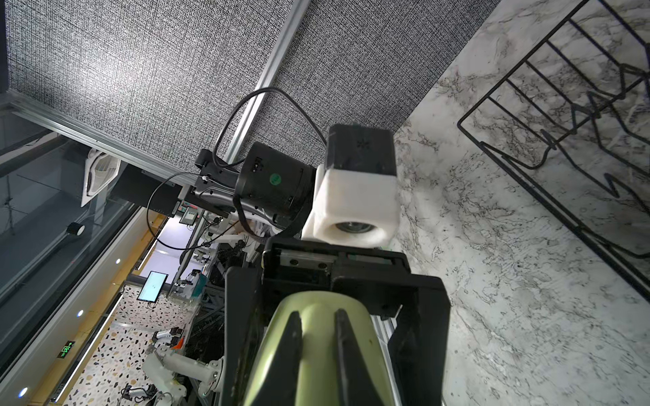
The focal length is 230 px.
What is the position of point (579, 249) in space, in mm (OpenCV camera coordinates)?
(311, 60, 267)

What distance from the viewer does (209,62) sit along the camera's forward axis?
0.599 meters

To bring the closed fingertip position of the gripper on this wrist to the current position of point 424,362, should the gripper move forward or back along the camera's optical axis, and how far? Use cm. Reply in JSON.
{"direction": "forward", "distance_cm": 2.7}

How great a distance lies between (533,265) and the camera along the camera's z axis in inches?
11.65

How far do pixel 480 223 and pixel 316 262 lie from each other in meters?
0.347

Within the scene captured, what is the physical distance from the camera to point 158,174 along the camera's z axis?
72.9 cm

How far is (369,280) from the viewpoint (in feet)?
0.458

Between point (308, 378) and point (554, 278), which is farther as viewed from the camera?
point (554, 278)

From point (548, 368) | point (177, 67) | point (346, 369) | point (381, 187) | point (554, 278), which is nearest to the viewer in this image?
point (346, 369)

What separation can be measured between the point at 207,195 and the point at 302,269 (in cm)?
28.0

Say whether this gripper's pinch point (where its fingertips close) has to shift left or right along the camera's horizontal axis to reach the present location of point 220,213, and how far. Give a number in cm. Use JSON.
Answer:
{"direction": "left", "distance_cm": 16.7}

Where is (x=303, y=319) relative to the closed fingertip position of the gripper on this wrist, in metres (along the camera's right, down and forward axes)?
(-0.004, -0.001, 0.001)

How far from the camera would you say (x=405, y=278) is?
14.5cm

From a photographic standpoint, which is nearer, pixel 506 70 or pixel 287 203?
pixel 287 203

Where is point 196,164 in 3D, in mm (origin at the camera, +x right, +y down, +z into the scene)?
(-205, -50, 391)

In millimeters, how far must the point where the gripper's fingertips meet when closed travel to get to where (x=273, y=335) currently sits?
21

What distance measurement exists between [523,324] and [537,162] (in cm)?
21.5

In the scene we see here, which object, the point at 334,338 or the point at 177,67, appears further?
the point at 177,67

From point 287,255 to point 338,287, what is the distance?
3.9cm

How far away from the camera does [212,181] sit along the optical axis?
0.378 meters

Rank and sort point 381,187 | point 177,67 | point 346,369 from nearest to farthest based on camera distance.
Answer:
point 346,369 → point 381,187 → point 177,67

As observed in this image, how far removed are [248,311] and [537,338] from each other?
0.346 meters

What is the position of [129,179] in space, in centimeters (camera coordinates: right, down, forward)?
(-65.5, -5.1, 79.9)

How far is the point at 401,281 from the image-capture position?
14.2cm

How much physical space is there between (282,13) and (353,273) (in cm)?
63.2

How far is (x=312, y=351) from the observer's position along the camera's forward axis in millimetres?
86

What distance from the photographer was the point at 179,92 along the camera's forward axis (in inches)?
24.83
